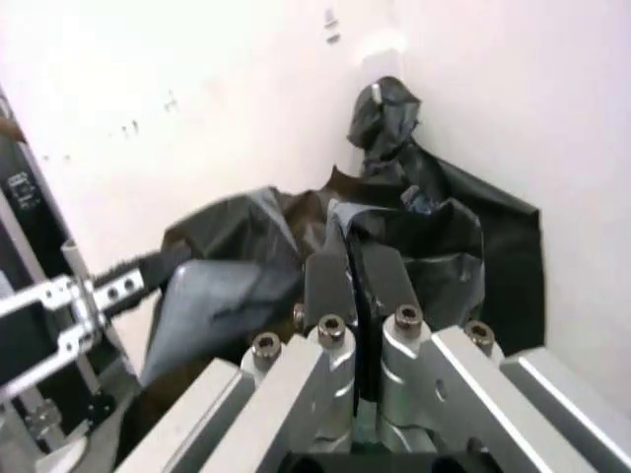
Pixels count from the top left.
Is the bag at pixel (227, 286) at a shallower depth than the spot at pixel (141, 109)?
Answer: yep
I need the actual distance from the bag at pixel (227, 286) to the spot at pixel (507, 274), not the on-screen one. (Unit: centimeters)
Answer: 32 centimeters
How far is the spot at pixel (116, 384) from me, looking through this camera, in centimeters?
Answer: 130 centimeters
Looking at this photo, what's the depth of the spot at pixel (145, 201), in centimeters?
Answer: 61 centimeters
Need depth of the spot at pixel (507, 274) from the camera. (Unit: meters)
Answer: 0.36 meters
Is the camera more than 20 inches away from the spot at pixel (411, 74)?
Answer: nope
